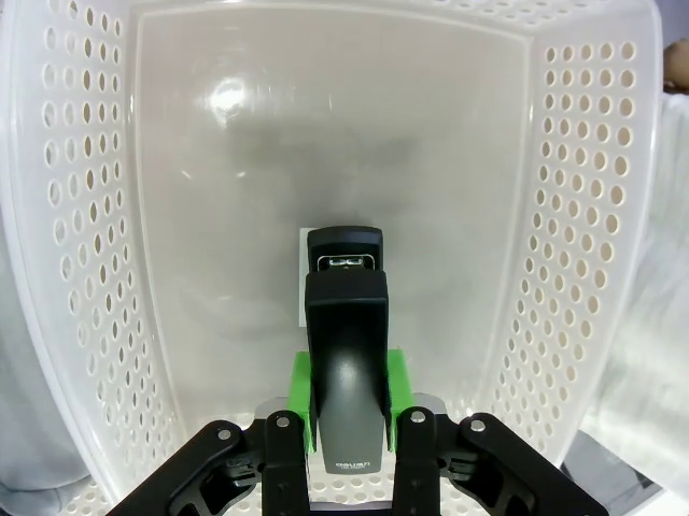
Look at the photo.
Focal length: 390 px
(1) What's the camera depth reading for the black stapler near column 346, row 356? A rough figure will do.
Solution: Roughly 12 cm.
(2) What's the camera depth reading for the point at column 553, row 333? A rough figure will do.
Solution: Roughly 17 cm.
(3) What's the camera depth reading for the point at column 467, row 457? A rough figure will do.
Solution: Roughly 9 cm.
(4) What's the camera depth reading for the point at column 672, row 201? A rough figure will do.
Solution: Roughly 23 cm.
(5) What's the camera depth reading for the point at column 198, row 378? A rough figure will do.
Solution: Roughly 18 cm.
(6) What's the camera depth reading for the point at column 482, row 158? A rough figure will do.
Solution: Roughly 17 cm.
